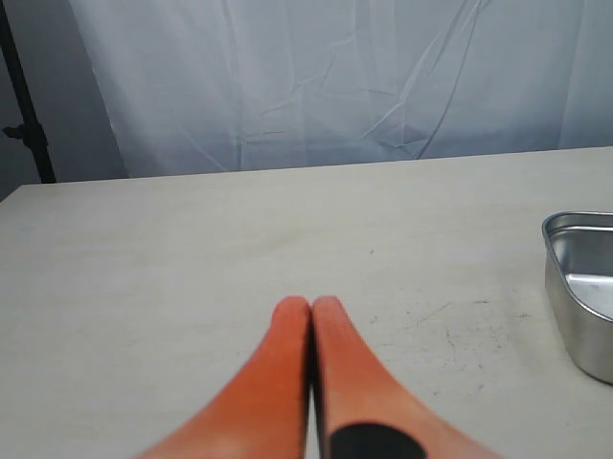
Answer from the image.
[INFO] viewer distance to point (305, 248): 51.7 centimetres
[INFO] point (119, 360) depth (from camera): 38.7 centimetres
[INFO] range to point (127, 41): 67.1 centimetres
[INFO] farther from camera (point (328, 177) vs point (374, 434)): point (328, 177)
[INFO] camera range to point (53, 57): 68.2 centimetres
[INFO] distance from point (305, 248) to point (119, 360): 21.5 centimetres
